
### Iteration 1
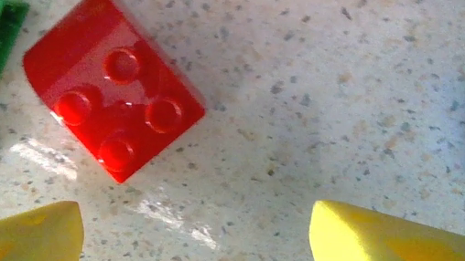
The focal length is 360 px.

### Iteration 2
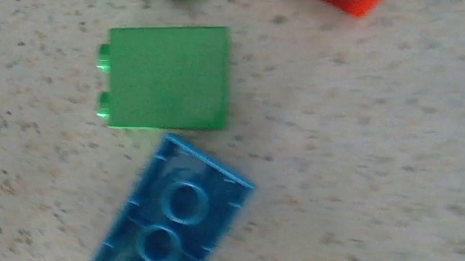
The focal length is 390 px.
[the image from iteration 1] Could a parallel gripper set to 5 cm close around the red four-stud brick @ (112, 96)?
Yes.
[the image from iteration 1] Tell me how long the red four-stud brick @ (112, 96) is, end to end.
Around 4.5 cm, longest side.
